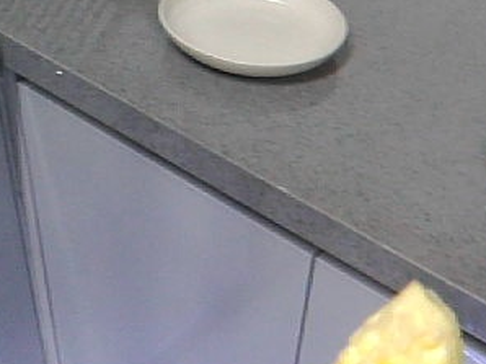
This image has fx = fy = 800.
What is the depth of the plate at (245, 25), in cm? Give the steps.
Real size ≈ 19.5 cm
Edge pixels: (163, 25), (346, 25)
Apparent size = 346 - 163 = 183 px
Depth = focal length · real size / apparent size = 800 · 19.5 / 183 = 85.2 cm
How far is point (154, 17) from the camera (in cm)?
88.6
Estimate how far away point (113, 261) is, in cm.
96.0
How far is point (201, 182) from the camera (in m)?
0.78
